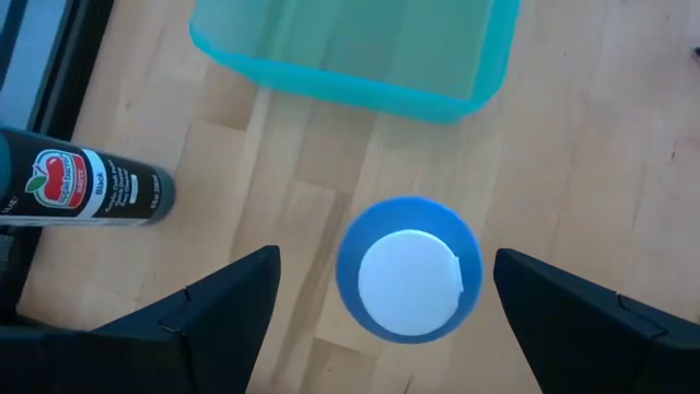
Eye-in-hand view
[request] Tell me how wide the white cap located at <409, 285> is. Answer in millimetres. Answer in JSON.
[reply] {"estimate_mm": 27}
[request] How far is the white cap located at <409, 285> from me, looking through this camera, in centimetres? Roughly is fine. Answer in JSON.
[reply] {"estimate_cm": 9}
